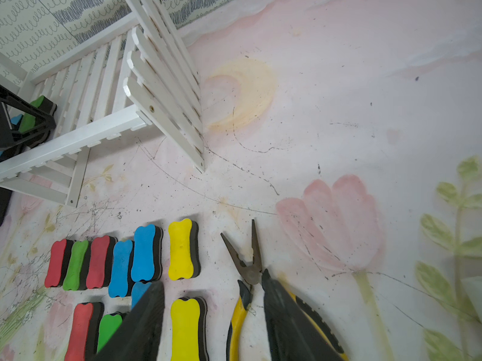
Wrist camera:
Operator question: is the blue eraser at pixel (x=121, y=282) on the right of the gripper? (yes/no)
no
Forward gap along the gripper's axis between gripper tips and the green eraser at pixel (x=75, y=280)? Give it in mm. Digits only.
152
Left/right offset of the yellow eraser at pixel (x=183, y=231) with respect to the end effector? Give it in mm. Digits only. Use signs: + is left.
+40
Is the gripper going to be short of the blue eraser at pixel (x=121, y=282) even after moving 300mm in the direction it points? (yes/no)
no
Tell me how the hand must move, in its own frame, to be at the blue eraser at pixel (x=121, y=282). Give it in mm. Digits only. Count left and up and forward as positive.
[+129, -164, +129]
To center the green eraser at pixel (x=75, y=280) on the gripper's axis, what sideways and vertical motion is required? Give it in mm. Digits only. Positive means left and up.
[+217, -190]
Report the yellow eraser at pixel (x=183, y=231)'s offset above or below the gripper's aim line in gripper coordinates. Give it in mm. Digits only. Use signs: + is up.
-96
